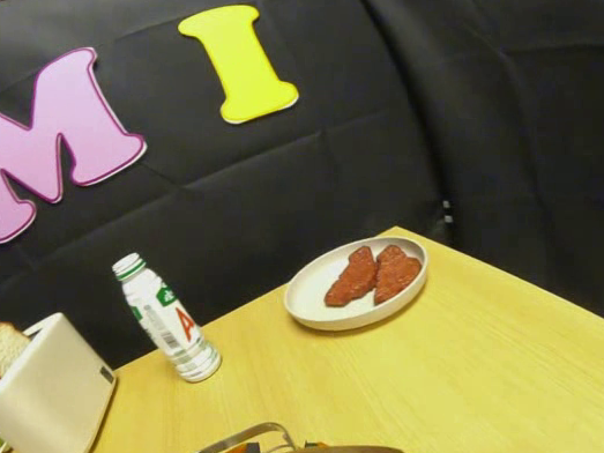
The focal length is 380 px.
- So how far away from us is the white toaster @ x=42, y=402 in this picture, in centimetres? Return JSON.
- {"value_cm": 31.6}
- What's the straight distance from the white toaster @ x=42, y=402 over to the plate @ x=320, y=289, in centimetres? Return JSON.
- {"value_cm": 41.9}
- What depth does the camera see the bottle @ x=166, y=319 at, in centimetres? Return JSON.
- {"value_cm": 41.1}
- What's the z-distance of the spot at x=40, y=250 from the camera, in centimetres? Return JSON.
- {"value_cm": 58.0}
